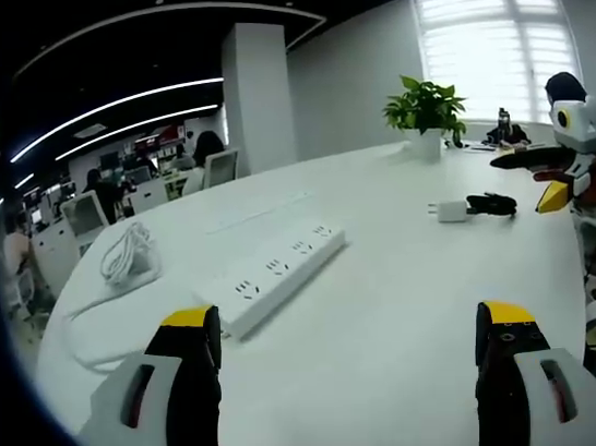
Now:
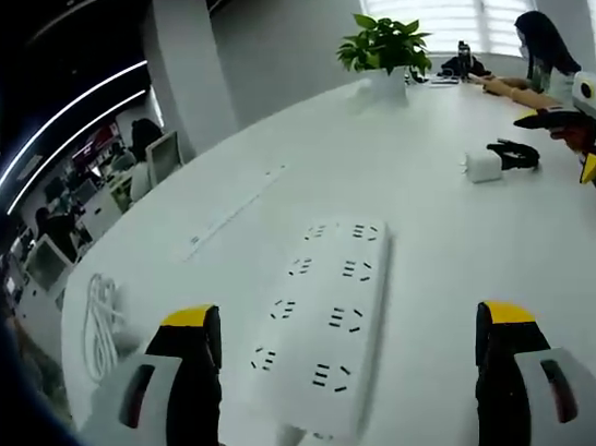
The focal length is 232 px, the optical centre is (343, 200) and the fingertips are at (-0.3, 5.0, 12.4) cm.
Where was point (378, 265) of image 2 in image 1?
[318, 250]
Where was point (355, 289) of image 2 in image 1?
[293, 255]
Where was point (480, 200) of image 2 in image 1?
[441, 235]
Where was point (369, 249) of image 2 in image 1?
[318, 240]
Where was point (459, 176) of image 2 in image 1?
[427, 215]
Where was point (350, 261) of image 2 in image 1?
[301, 242]
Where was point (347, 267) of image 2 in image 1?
[297, 244]
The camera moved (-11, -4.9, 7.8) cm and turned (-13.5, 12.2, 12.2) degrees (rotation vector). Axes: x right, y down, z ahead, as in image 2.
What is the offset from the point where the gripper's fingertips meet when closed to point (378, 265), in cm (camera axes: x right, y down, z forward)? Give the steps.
Same point in image 1: (318, 250)
Lens distortion: small
With the camera's turn undone = (318, 250) rotated by (13.5, -12.2, -12.2) degrees = (273, 205)
Disparity in x = 273 - 378 = -105 px
Pixels from centre = 273 - 343 = -70 px
Depth = (focal length * move right - pixels from centre * move ahead) / disparity = (232 * (-11) - (-70) * 7.8) / (-105) = (-2552 - (-546)) / (-105) = -2006 / (-105) = 19.1 cm
Right of the camera ≈ 2.9 cm
Down from the camera ≈ 5.5 cm
Offset = (right, down, depth) - fingertips = (2.9, 5.5, 19.1) - (-0.3, 5.0, 12.4) = (3.2, 0.5, 6.7) cm
Between the fingers? no
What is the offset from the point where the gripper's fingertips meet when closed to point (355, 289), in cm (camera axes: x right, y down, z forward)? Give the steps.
Same point in image 1: (293, 255)
Lens distortion: small
With the camera's turn undone = (293, 255) rotated by (13.5, -12.2, -12.2) degrees = (249, 216)
Disparity in x = 249 - 355 = -106 px
Pixels from centre = 249 - 343 = -94 px
Depth = (focal length * move right - pixels from centre * move ahead) / disparity = (232 * (-11) - (-94) * 7.8) / (-106) = (-2552 - (-733.2)) / (-106) = -1818.8 / (-106) = 17.2 cm
Right of the camera ≈ 0.9 cm
Down from the camera ≈ 6.9 cm
Offset = (right, down, depth) - fingertips = (0.9, 6.9, 17.2) - (-0.3, 5.0, 12.4) = (1.2, 1.9, 4.8) cm
Between the fingers? no
